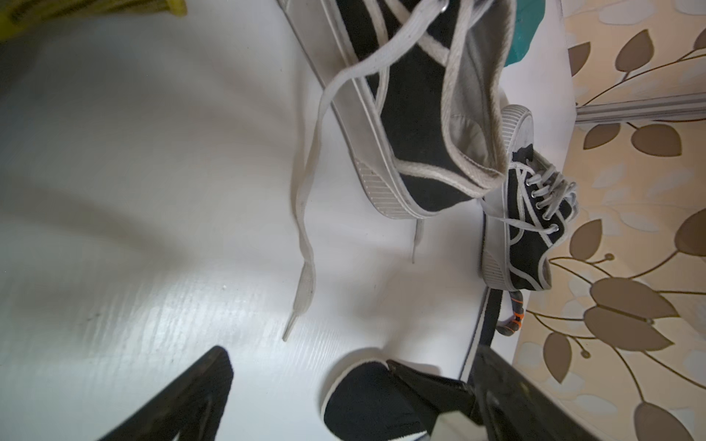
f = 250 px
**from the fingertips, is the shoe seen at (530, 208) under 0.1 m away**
No.

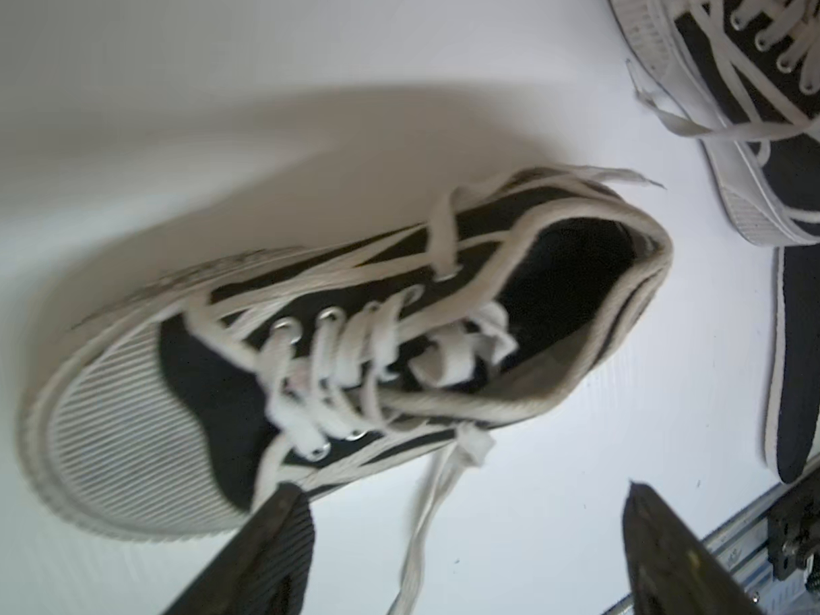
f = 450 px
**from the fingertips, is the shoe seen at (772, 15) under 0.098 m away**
No.

